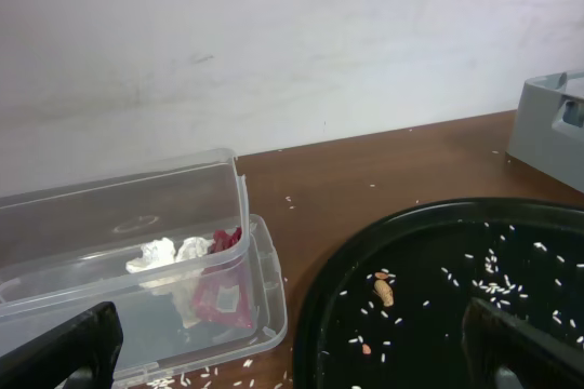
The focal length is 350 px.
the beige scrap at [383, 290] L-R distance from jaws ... right: 8.0cm
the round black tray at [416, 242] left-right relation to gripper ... right
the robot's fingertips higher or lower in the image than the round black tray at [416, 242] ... lower
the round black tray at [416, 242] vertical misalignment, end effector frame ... down: 12.9cm
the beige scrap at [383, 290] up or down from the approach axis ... down
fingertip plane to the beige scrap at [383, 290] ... 17.2cm
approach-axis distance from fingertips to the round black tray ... 23.0cm
